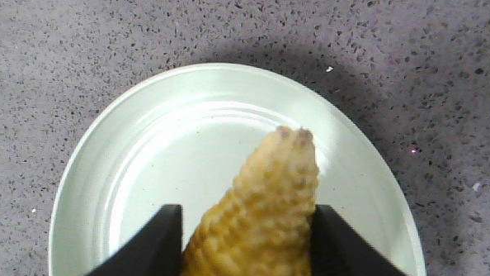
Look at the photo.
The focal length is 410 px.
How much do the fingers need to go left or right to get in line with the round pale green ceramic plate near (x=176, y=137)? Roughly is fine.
Left: 4 cm.
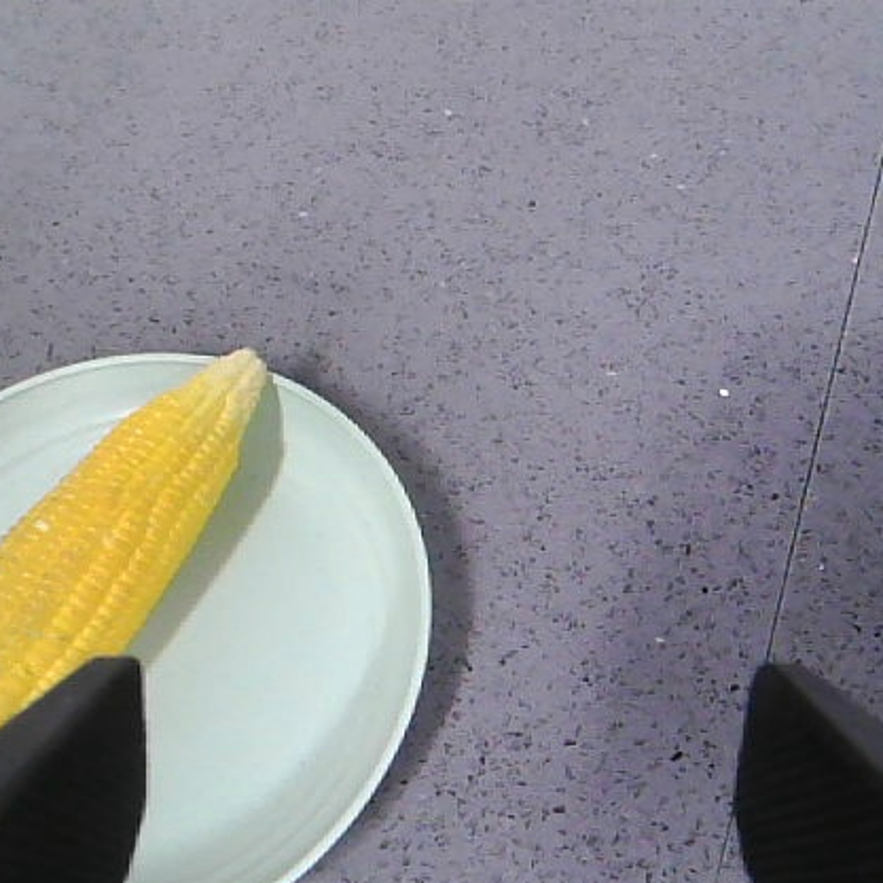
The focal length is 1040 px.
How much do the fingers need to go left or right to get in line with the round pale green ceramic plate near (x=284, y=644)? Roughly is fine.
Left: 5 cm.
